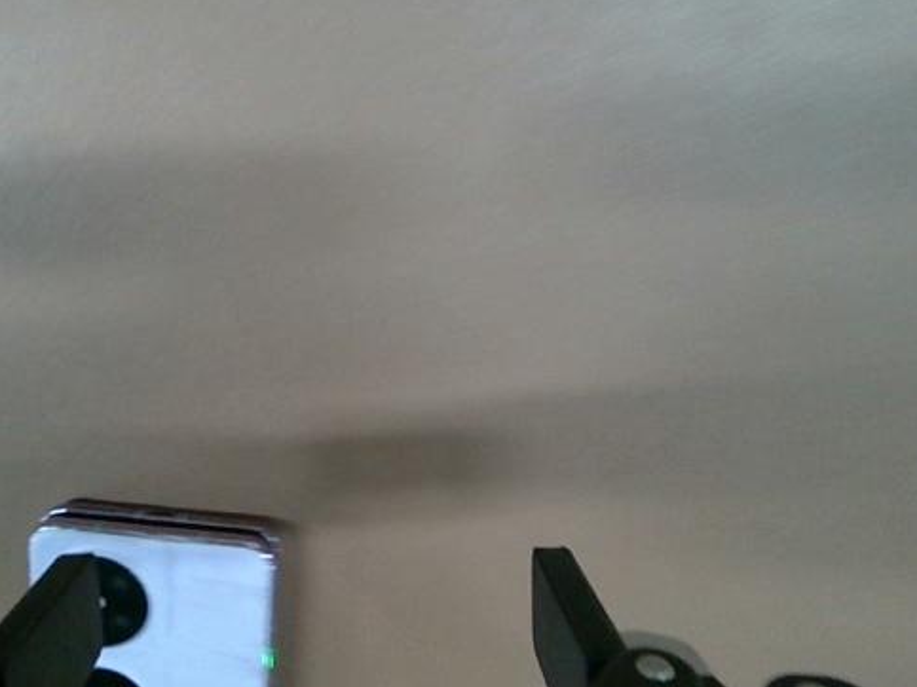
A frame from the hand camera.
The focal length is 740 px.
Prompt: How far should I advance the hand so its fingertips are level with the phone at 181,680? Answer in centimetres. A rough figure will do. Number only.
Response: 5

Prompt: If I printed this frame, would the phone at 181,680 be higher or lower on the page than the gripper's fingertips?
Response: lower

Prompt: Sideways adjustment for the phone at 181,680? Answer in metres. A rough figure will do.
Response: left: 0.04

